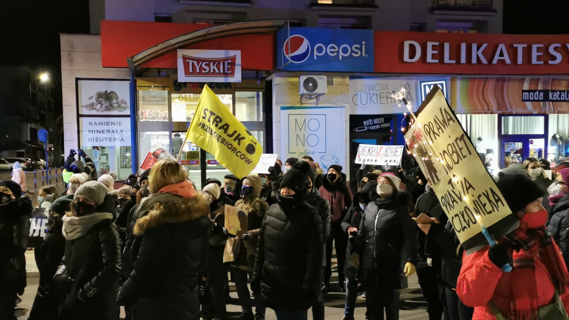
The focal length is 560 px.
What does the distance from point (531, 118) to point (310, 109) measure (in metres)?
8.22

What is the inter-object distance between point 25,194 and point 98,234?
9.68 ft

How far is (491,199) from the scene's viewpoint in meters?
2.69

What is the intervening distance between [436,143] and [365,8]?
2151 centimetres

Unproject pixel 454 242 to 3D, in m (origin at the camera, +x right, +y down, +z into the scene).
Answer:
(1.35, 0.66, 4.42)

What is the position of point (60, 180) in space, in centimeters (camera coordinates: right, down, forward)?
(-1066, 97, 2651)

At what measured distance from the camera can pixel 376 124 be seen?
19574 mm

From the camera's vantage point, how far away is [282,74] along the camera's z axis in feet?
57.5

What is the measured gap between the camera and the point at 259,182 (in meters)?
7.53

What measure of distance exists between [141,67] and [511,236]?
1399 centimetres

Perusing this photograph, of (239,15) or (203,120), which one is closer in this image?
(203,120)

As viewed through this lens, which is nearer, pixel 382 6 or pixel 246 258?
pixel 246 258

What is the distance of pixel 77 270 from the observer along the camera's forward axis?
3.97 metres

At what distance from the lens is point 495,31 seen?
25306mm

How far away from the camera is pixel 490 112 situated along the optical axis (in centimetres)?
1882

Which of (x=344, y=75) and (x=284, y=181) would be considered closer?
(x=284, y=181)

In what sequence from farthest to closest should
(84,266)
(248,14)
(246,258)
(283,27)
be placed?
(248,14) > (283,27) > (246,258) > (84,266)

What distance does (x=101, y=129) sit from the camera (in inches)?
749

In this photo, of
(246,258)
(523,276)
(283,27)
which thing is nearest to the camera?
(523,276)

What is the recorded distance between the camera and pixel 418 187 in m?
7.61

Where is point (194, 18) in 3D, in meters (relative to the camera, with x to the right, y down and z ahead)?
(-3.53, -5.54, 22.10)

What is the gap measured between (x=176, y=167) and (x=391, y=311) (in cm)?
301

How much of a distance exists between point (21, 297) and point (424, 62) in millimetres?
13785
